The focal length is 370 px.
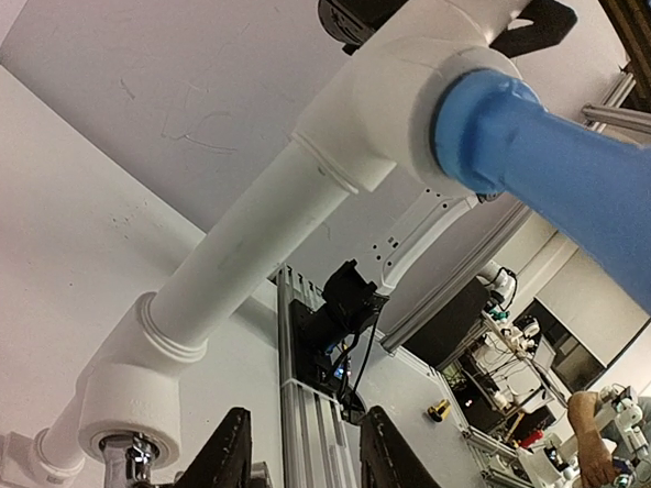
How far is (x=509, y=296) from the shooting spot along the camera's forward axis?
6.490ft

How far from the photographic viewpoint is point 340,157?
4.04 inches

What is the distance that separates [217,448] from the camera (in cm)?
7.1

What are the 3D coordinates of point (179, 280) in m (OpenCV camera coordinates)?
(-0.047, 0.012, 0.116)

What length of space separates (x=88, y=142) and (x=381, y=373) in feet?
2.273

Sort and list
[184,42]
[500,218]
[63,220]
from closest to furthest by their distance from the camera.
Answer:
[63,220], [184,42], [500,218]

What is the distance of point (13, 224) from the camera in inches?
11.64

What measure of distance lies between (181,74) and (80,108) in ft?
0.671

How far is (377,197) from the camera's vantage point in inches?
27.68

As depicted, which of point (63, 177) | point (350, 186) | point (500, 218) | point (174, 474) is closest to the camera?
point (350, 186)

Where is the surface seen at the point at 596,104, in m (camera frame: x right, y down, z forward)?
(0.605, -0.299, 0.641)

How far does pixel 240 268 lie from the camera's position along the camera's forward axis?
113mm

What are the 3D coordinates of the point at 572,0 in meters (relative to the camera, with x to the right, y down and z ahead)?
(0.542, -0.515, 0.567)

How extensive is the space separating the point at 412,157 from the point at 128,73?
2.125 ft

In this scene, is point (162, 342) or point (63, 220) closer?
point (162, 342)

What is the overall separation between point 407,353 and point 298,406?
1.786 ft

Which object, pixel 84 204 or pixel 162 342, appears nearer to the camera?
pixel 162 342

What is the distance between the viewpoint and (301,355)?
0.528 metres

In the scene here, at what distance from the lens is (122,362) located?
115 millimetres

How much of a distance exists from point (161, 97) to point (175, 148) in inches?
3.79

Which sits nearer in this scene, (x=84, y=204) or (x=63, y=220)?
(x=63, y=220)

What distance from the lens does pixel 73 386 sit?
0.241 meters

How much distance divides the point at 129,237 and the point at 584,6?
3.252 ft
